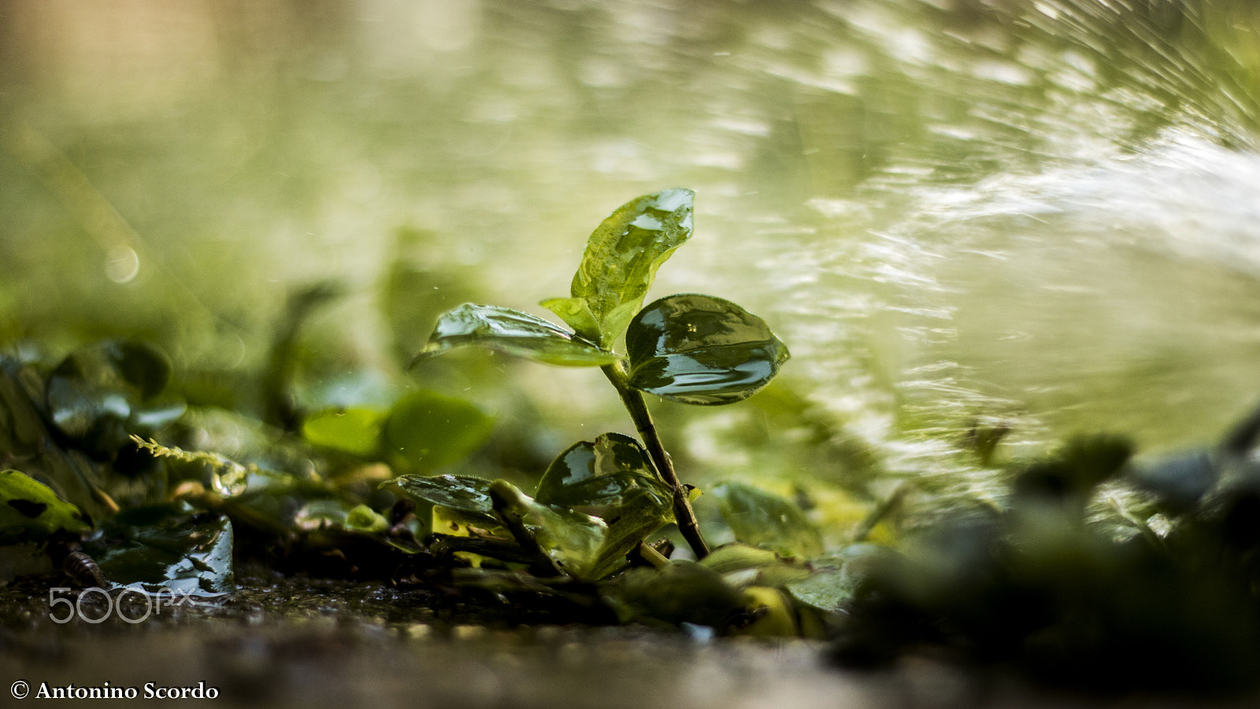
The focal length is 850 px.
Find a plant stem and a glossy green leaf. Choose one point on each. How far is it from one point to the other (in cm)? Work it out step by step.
Plant stem: pixel (658, 455), depth ≈ 16.4 cm
Glossy green leaf: pixel (512, 335), depth ≈ 13.8 cm
Offset across the image ≈ 3.3 cm
Depth offset = 16.4 - 13.8 = 2.6 cm
Straight-line distance = sqrt(offset across the image^2 + depth offset^2) = sqrt(3.3^2 + 2.6^2) = 4.2 cm
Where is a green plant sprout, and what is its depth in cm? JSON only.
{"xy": [653, 333], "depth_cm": 16.2}
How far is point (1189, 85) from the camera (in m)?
0.223
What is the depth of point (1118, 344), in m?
0.184
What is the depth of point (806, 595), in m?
0.156
